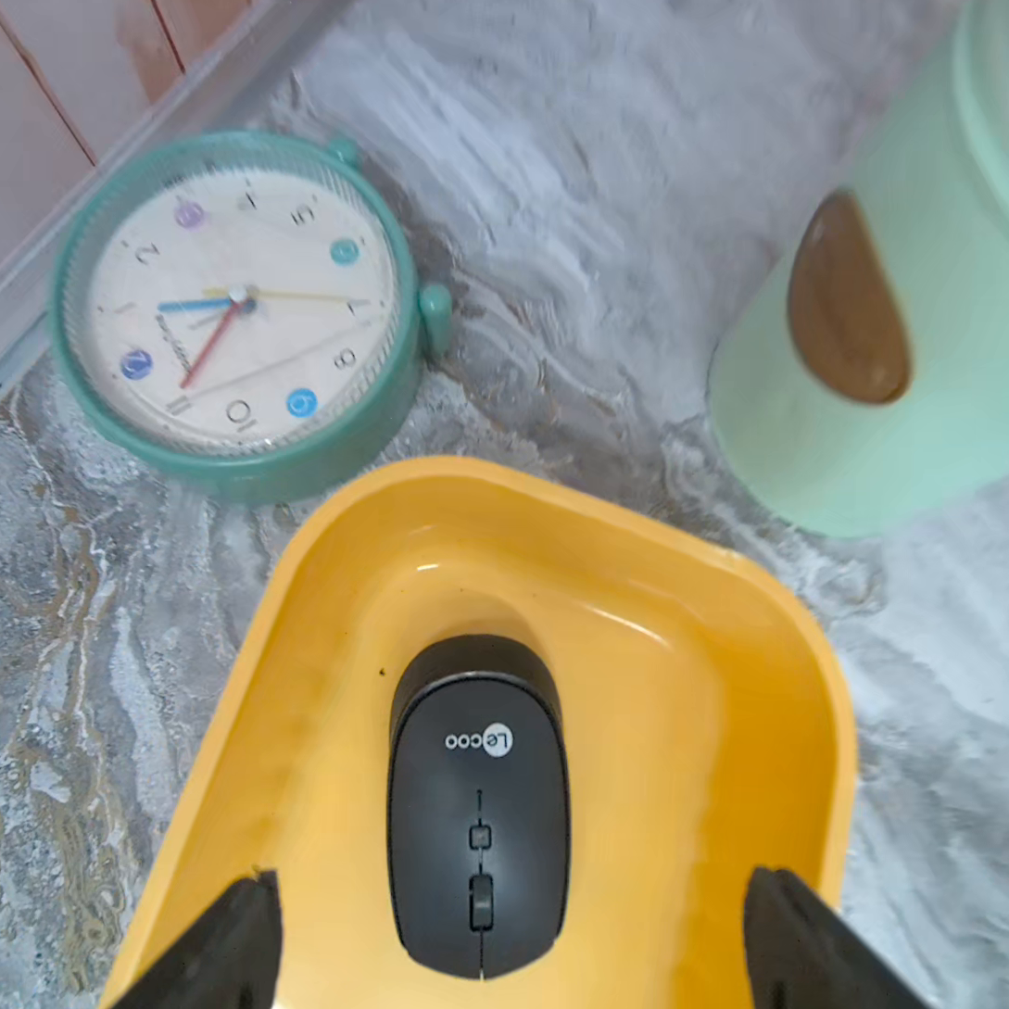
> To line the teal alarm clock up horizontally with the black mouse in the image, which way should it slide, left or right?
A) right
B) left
A
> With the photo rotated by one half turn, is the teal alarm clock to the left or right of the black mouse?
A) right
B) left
A
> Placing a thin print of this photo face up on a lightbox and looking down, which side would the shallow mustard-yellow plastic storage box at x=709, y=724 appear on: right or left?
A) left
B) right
B
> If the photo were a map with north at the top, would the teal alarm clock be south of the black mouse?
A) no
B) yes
A
